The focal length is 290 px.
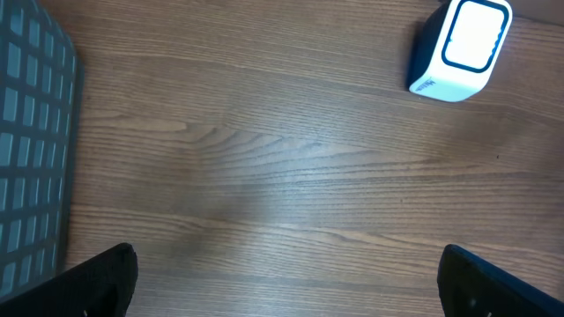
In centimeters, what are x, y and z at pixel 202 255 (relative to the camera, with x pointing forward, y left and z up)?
(37.9, 10.8, -12.8)

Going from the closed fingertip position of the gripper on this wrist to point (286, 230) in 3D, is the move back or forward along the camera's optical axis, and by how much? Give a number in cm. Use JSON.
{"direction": "forward", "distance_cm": 30.1}

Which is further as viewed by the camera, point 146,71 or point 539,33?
point 539,33

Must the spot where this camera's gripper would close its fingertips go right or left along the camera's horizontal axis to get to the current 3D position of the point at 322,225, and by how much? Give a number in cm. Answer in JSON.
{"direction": "right", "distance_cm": 5.5}

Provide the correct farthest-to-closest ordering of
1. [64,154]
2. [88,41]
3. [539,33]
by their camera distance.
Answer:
[539,33] > [88,41] > [64,154]

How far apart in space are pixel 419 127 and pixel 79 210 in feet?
1.590

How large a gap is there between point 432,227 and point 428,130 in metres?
0.146

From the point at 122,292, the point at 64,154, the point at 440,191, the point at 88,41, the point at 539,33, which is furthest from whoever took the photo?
the point at 539,33

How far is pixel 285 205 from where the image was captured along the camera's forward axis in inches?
15.66

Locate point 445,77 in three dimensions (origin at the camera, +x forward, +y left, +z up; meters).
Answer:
(0.378, -0.215, 0.110)

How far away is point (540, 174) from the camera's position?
45.6cm

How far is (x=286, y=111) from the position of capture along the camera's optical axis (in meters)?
0.406

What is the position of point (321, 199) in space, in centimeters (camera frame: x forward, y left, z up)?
(40.5, -5.3, -5.6)

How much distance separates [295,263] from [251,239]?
70 mm

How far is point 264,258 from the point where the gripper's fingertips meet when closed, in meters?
0.312

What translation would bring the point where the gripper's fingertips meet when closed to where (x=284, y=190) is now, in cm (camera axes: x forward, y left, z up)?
(30.4, -0.2, -0.9)

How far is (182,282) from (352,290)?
0.234 m

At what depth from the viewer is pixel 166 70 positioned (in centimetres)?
38.7

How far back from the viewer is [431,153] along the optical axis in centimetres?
43.3

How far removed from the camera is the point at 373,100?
16.73 inches

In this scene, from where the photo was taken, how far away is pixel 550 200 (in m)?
0.456

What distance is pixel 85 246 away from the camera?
36.0cm

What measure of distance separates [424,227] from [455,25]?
0.918ft

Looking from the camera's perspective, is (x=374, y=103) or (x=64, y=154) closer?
(x=64, y=154)

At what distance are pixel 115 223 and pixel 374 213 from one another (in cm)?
35.3

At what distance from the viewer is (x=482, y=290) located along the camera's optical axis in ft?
0.237

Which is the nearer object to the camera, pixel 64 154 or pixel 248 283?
pixel 64 154
